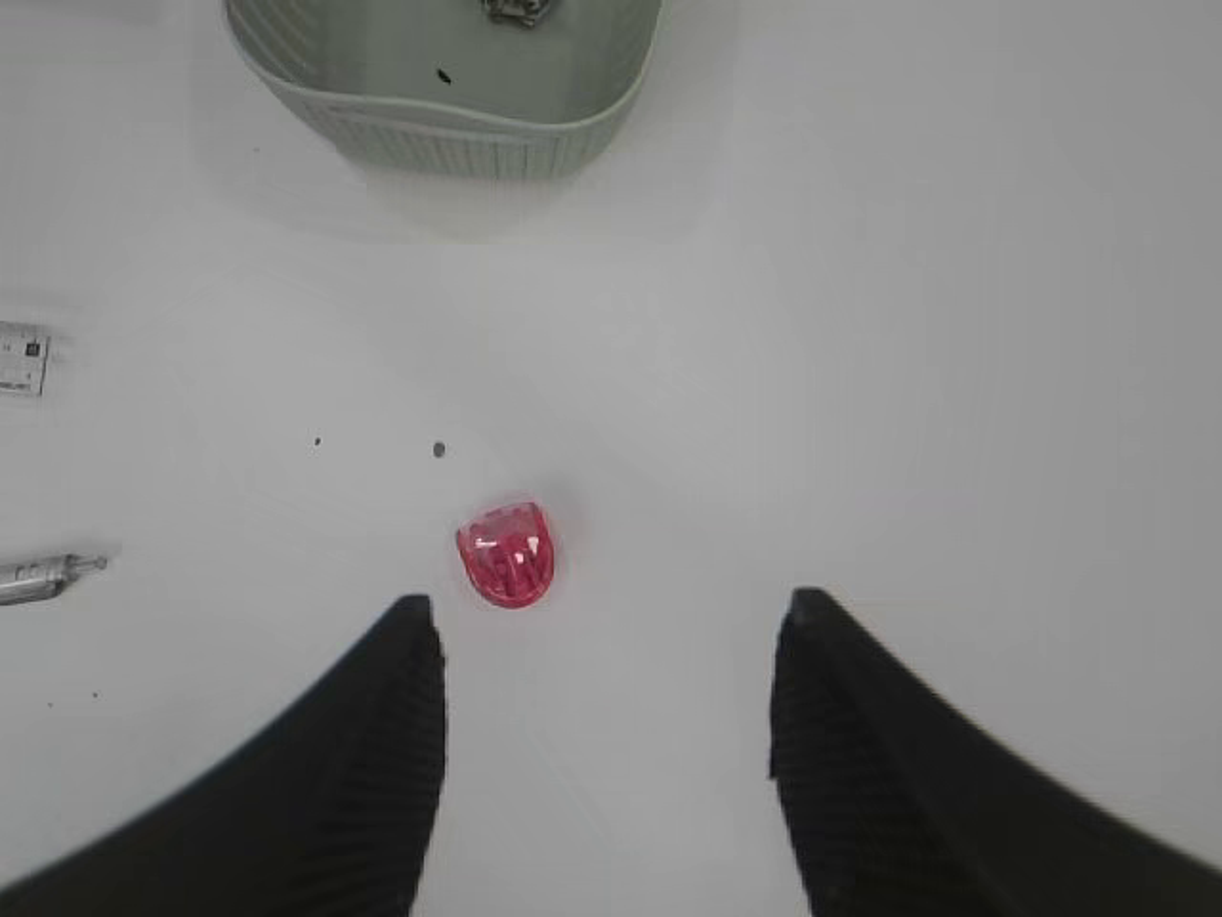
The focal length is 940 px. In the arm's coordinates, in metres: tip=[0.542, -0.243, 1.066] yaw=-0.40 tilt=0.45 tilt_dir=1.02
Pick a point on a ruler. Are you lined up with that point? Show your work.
Ruler: at (23, 344)
Spot straight below the gripper: (547, 495)
Error right in the image ≈ -0.211 m
Error up in the image ≈ 0.064 m
Image right, in the arm's axes = (cos(yaw), sin(yaw)) = (cos(-0.40), sin(-0.40)) = (0.921, -0.389)
Image up, in the arm's axes = (-sin(yaw), cos(yaw)) = (0.389, 0.921)
Move = error right × image right + error up × image up = -0.211 × (0.921, -0.389) + 0.064 × (0.389, 0.921) = (-0.169, 0.141) m
Goal = tip + move = (0.542, -0.243) + (-0.169, 0.141) = (0.373, -0.102) m
Distance to move = √((-0.169)² + 0.141²) = 0.220 m
Lined up (within 0.02 m)? 0.220 ≥ 0.02, so no
